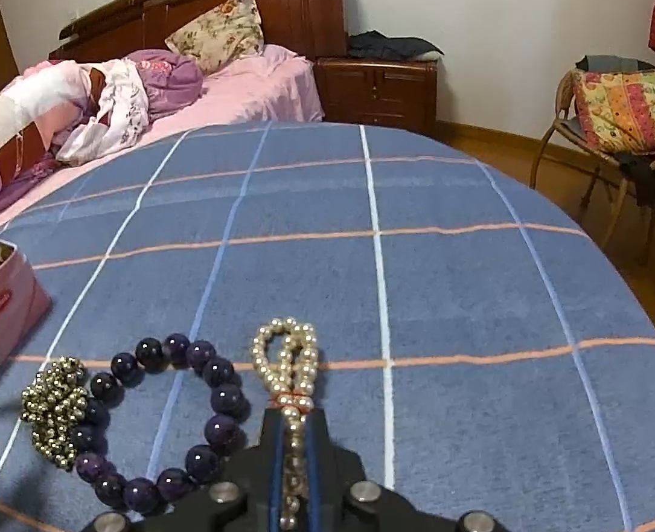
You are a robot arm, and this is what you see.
The pink bed located at [240, 89] and pixel [43, 531] sit about 134.2 cm from each other.
The actual distance between the big round table located at [451, 288] and pixel [392, 124] is close to 154.1 cm.
Pixel [43, 531] is at a depth of 8.9 cm.
The direct distance between pixel [357, 63] and pixel [380, 362] works out to 158.6 cm.
The actual distance between pixel [242, 37] and pixel [63, 173] is close to 101.8 cm.
The nearer to the camera, of pixel [165, 488] and the big round table located at [451, 288], is pixel [165, 488].
When pixel [357, 63] and the pink bed located at [240, 89] are compared by camera distance, the farther is pixel [357, 63].
